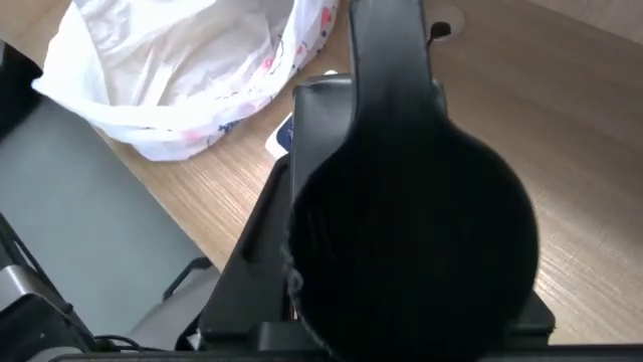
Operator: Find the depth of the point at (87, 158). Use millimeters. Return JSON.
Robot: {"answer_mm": 1345}
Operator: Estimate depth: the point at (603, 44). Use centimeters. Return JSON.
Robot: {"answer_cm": 36.4}
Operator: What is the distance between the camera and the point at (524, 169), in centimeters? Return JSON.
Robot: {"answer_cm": 32.8}
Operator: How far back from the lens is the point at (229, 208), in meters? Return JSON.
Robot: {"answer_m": 0.368}
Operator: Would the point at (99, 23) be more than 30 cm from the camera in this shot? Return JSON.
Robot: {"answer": true}
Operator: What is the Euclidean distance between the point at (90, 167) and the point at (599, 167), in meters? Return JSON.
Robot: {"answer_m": 1.577}
